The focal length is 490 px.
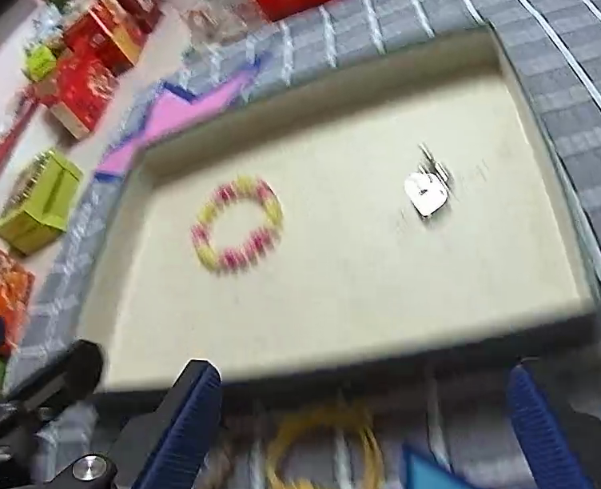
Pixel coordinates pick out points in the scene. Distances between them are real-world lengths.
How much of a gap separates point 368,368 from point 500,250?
8.6 centimetres

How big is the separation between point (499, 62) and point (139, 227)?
0.941 feet

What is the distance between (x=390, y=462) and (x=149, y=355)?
16.7 centimetres

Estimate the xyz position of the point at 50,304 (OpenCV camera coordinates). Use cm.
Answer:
(-21.9, 5.1, 38.8)

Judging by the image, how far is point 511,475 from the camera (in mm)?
161

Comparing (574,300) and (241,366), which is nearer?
(574,300)

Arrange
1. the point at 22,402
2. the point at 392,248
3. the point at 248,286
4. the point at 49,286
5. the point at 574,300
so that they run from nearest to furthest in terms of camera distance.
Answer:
the point at 22,402
the point at 574,300
the point at 392,248
the point at 248,286
the point at 49,286

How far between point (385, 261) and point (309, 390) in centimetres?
7.5

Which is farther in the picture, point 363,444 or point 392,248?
point 392,248

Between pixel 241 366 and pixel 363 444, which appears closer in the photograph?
pixel 363 444

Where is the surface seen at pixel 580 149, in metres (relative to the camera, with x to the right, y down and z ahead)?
(0.148, -0.051, 0.228)

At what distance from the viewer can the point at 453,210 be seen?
0.242 m

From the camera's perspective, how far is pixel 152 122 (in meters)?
0.490

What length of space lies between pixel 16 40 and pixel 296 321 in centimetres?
295.3

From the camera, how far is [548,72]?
27.1cm

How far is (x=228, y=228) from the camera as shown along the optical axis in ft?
1.049

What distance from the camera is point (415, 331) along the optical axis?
21.5 centimetres

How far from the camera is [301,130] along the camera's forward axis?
0.344m

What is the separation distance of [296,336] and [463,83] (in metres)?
0.192

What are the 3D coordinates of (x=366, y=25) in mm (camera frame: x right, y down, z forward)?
(55, -197, 409)

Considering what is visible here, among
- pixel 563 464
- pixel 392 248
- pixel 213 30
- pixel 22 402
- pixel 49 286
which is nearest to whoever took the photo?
pixel 563 464

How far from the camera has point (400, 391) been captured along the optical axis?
0.669 feet

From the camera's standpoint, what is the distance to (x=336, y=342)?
0.760ft
